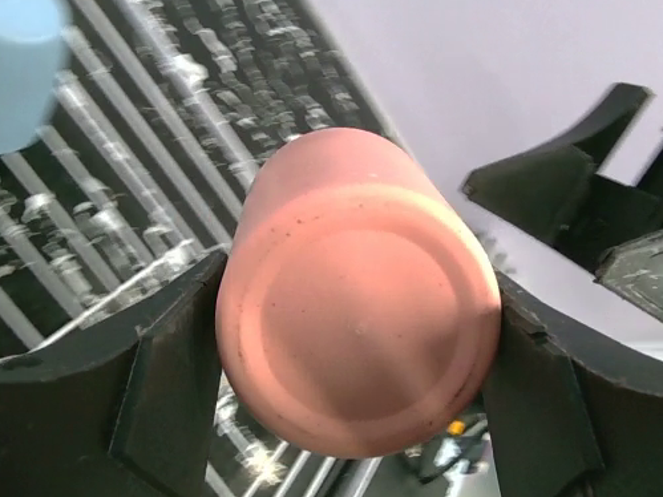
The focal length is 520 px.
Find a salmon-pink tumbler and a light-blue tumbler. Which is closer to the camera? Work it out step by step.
Salmon-pink tumbler: at (358, 314), depth ~ 10.5 cm
Light-blue tumbler: at (1, 51), depth ~ 26.4 cm
Comparison: 10.5 < 26.4
Answer: salmon-pink tumbler
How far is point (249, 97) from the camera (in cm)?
55.6
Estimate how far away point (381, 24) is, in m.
0.76
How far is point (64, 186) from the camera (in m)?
0.38
